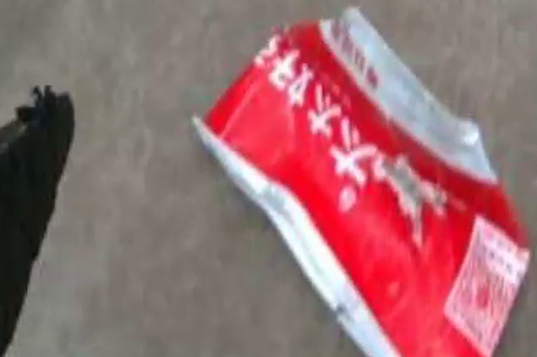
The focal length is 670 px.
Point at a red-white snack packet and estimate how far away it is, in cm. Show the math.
Position in the image: (375, 184)
Endpoints: (310, 279), (483, 148)
Span in the image = sqrt((483 - 310)^2 + (279 - 148)^2) = 217 px
Physical span ≈ 9.3 cm
Distance from the camera = focal length * physical span / span in the image = 670 * 9.3 / 217 = 28.7 cm
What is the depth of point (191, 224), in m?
0.329
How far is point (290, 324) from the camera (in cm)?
30.6
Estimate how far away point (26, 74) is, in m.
0.373
